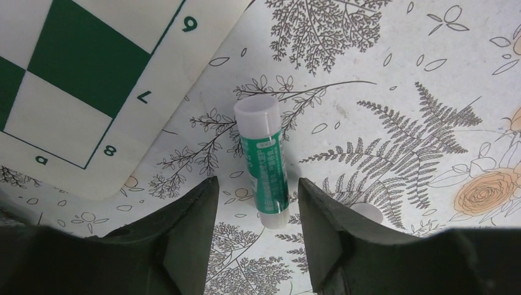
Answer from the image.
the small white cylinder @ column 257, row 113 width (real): 2 centimetres
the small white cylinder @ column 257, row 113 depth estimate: 11 centimetres
